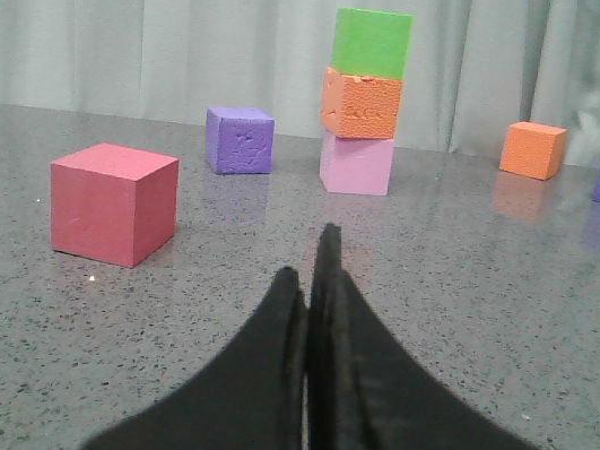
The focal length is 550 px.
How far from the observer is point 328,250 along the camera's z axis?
12.1 centimetres

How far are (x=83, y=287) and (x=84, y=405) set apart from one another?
0.10 m

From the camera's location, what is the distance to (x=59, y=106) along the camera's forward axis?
0.78 m

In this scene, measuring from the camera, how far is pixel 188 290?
0.35 metres

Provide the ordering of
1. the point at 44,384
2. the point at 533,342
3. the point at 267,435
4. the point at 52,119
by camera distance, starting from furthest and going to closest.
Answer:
the point at 52,119
the point at 533,342
the point at 44,384
the point at 267,435

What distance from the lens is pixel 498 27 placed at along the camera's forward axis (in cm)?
72.1

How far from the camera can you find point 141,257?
37.7cm

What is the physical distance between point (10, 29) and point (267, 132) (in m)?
0.42

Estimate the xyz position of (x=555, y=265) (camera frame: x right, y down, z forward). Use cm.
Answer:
(20.5, 3.2, 44.5)

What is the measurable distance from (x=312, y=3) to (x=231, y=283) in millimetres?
497

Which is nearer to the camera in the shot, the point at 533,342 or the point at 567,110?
the point at 533,342

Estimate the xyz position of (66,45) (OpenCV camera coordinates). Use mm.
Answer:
(-314, -241, 745)

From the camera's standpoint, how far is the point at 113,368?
0.902 feet

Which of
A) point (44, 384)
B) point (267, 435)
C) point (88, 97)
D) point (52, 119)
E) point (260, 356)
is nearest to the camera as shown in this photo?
point (267, 435)

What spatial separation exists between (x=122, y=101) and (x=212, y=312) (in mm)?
530

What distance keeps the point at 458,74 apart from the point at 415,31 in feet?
0.28

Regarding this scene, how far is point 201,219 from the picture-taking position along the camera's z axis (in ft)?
1.50

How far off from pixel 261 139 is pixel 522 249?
275 millimetres

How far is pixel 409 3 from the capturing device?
2.389ft

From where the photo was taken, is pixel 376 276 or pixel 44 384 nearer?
pixel 44 384

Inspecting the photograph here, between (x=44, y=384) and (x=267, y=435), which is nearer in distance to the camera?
(x=267, y=435)

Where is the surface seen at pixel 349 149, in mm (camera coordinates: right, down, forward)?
(49, -74, 542)

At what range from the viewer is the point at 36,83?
0.77 meters
